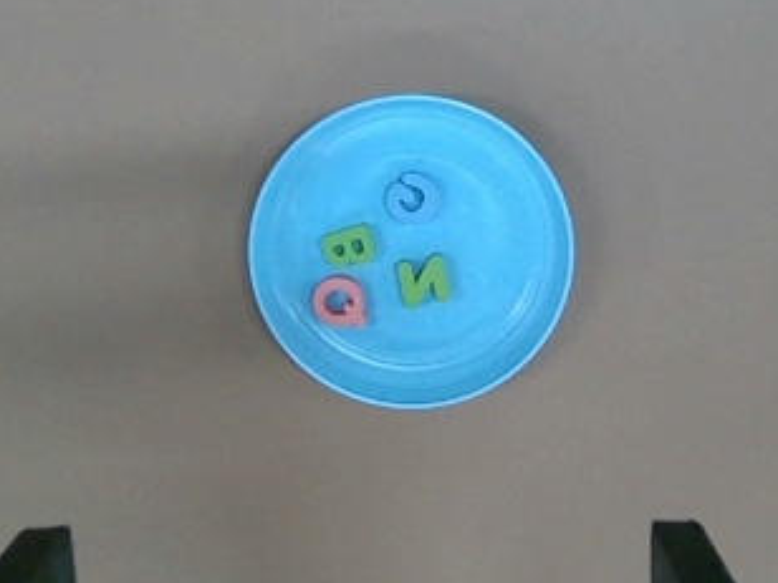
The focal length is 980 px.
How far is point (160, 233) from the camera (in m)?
0.618
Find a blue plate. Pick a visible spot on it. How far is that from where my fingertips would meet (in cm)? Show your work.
Where the fingertips would meet: pixel (363, 541), depth ≈ 16.4 cm
Blue plate: pixel (410, 253), depth ≈ 61.6 cm
Ahead = object depth - fingertip depth = 61.6 - 16.4 = 45.2 cm
Right of the fingertips ≈ 0.0 cm
Down from the fingertips ≈ -1.7 cm
Total distance = √(ahead² + right² + down²) = √(45.2² + 0.0² + (-1.7)²) = 45.2 cm
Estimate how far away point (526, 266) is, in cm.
61.4
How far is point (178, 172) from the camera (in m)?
0.611
